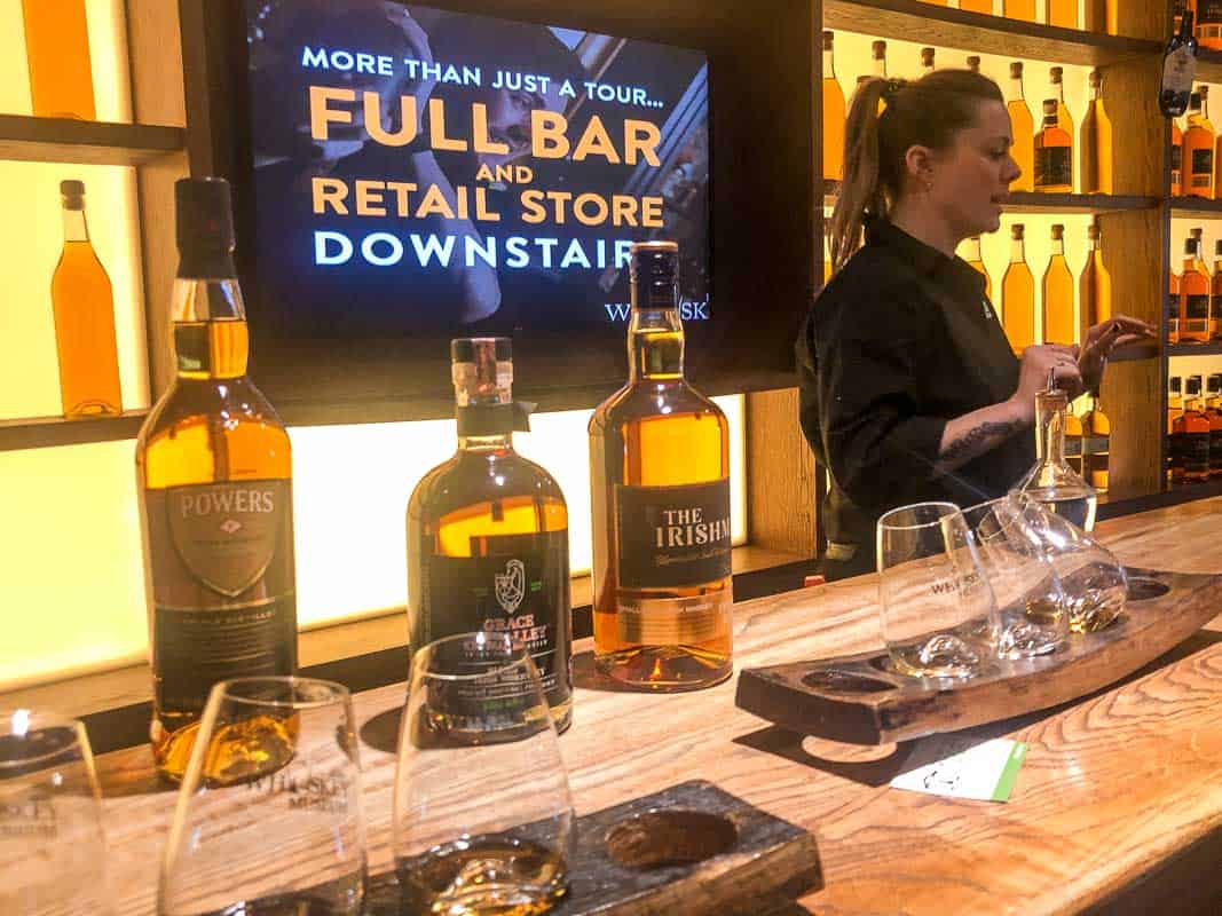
Judging from the image, the whiskey bottle @ (214, 496) is about 34.6 centimeters long.
The overall length of the bottle label @ (220, 585) works out to 13.4 centimeters.
The real-world width of the bottle label @ (220, 585) is close to 8.5 centimeters.
The object referred to as the empty tasting glass @ (933, 592) is roughly 11.5 centimeters long.
As for the bottle label @ (220, 585) and the woman behind bar, the farther away is the woman behind bar.
